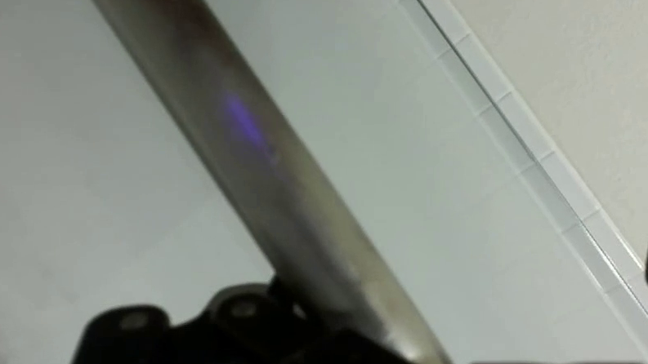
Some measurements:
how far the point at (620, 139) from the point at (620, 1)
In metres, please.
approximately 0.208 m
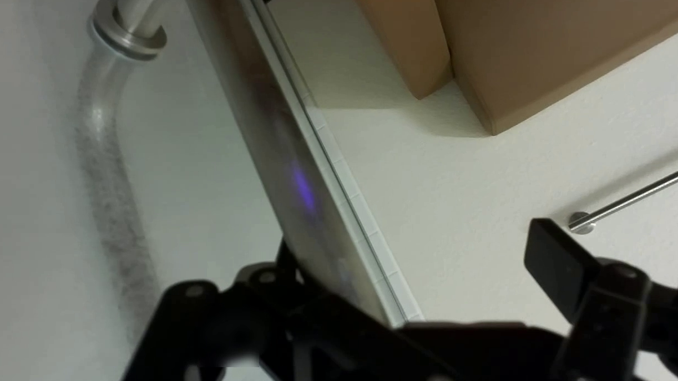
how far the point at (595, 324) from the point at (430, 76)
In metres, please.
approximately 0.921 m
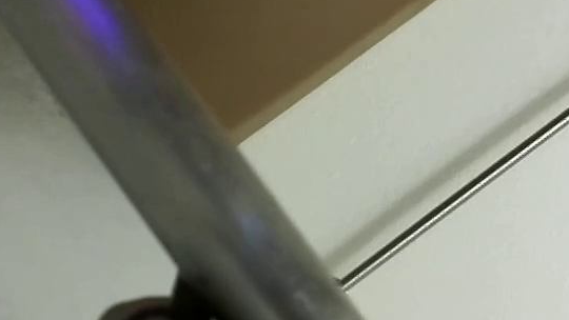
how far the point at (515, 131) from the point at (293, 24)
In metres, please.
approximately 0.403 m
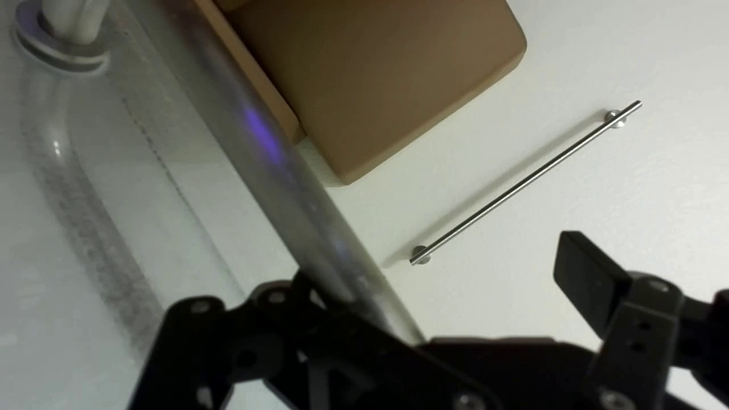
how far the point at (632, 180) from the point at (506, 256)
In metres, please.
approximately 0.370 m
